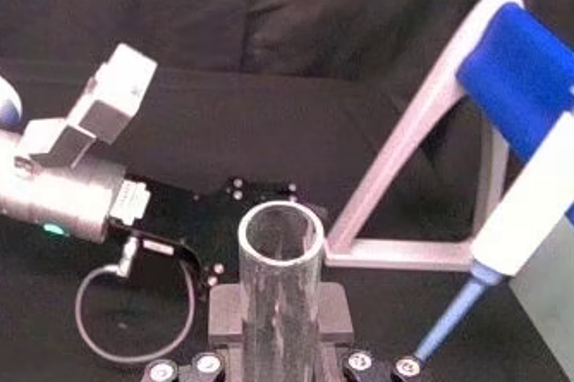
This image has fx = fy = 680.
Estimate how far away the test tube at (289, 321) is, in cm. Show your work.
Actual size ≈ 1.8 cm
Opposite edges: (243, 321), (317, 321)
Apparent size = 317 - 243 = 74 px
Depth = focal length × actual size / apparent size = 680 × 1.8 / 74 = 16.5 cm
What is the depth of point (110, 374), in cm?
48.8
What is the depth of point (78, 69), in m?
0.874
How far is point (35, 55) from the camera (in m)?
0.891
